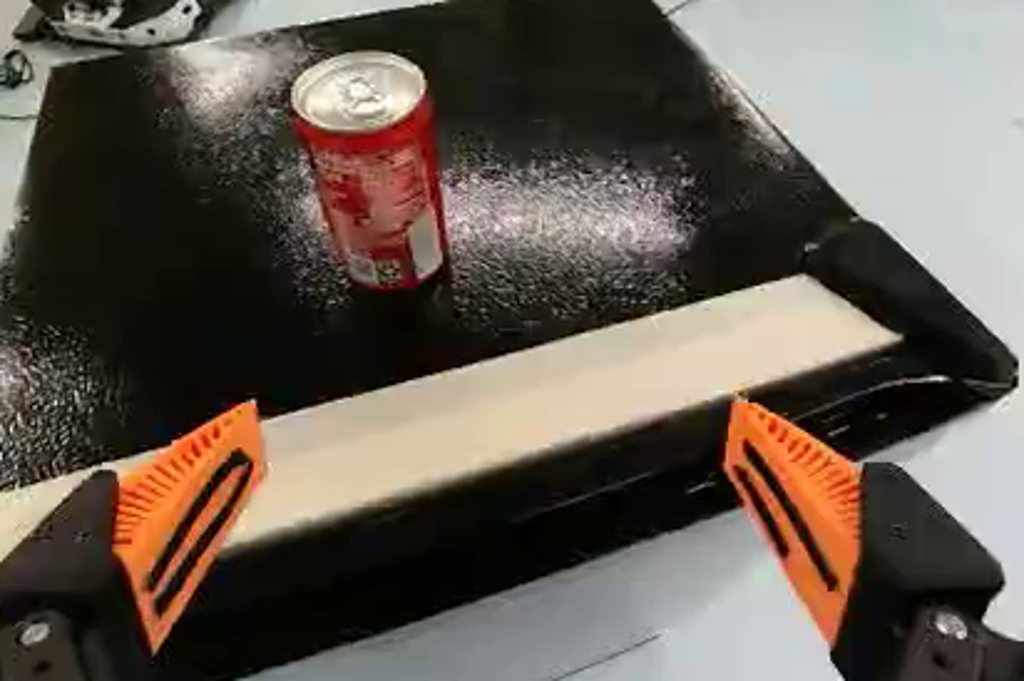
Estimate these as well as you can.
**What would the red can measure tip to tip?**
4.4 inches.

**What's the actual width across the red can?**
2.0 inches.

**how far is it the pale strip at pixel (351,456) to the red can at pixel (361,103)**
5.8 inches.

